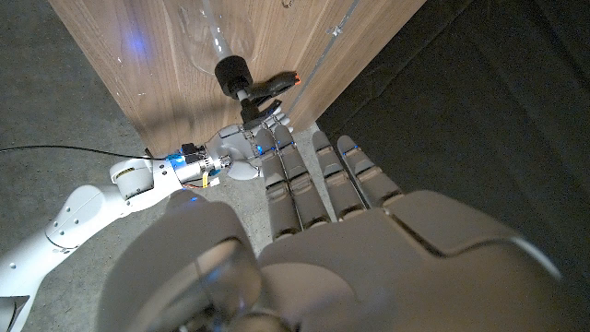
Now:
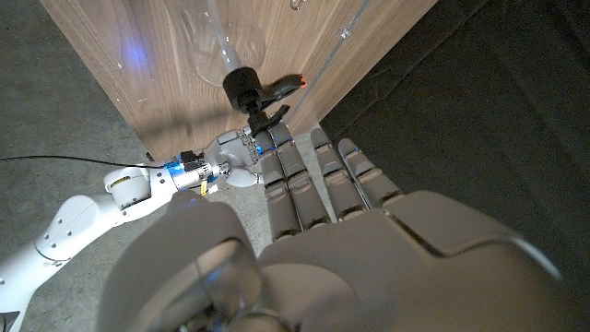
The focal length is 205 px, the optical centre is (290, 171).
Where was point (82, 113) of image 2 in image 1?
[83, 111]
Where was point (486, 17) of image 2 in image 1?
[473, 17]
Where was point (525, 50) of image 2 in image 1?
[509, 48]
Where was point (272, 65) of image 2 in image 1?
[266, 61]
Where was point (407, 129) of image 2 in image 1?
[400, 126]
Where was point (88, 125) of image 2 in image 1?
[88, 123]
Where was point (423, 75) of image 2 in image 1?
[415, 73]
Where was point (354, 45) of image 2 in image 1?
[346, 43]
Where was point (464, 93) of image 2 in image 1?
[453, 91]
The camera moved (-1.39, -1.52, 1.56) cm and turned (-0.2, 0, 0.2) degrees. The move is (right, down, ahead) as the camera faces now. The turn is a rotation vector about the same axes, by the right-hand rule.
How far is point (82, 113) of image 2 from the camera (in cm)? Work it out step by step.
In image 1: (83, 111)
Lens distortion: small
Without the rotation = (83, 111) rotated by (0.2, 0, -0.2) degrees = (83, 111)
Parallax in y = 111 - 113 = -2 px, too small to triangulate
Depth ≈ 97.5 cm
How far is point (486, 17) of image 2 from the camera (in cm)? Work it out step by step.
In image 1: (473, 17)
Lens distortion: small, but non-square pixels can throw off triangulation
Depth ≈ 45.5 cm
